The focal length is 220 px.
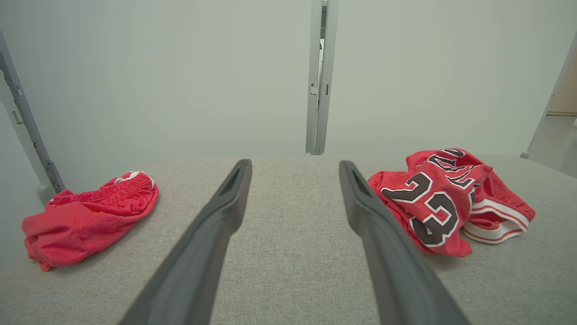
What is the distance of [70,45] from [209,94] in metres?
0.457

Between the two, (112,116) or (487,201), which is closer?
(487,201)

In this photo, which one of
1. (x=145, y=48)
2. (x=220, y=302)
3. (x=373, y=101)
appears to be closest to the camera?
(x=220, y=302)

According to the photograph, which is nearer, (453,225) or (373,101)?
(453,225)

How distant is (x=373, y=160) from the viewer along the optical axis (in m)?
0.519

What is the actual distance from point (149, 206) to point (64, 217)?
0.331 feet

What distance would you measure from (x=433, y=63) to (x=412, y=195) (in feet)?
2.411

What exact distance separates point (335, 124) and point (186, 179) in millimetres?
586

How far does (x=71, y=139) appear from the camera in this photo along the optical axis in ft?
2.586

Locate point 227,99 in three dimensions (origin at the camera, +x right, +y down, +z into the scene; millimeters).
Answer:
(-211, -195, 777)

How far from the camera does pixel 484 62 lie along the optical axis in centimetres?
78.3

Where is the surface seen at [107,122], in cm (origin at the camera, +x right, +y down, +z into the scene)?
(-64.9, -11.9, 77.5)

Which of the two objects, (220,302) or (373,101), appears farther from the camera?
(373,101)

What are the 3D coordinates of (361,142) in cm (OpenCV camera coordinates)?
(29.5, -5.1, 88.0)

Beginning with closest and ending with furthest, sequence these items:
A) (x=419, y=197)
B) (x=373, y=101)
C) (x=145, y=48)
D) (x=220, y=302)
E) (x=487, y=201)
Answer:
(x=220, y=302) → (x=419, y=197) → (x=487, y=201) → (x=145, y=48) → (x=373, y=101)

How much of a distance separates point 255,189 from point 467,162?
1.045ft

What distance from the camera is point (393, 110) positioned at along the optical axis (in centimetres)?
83.4

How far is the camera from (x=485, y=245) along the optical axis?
11.10 inches

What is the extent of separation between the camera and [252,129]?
32.58 inches

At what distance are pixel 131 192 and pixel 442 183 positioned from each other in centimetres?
43.4

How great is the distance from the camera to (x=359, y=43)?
2.404 ft

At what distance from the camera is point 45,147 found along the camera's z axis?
31.14 inches

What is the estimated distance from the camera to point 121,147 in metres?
0.816
